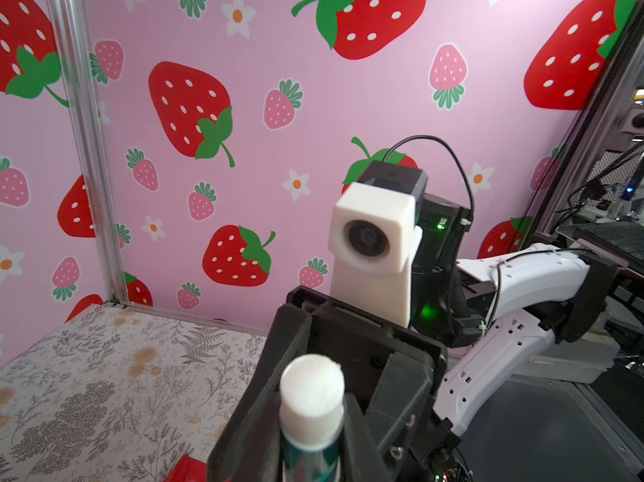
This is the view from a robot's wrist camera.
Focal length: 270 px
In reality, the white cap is 1.5cm wide.
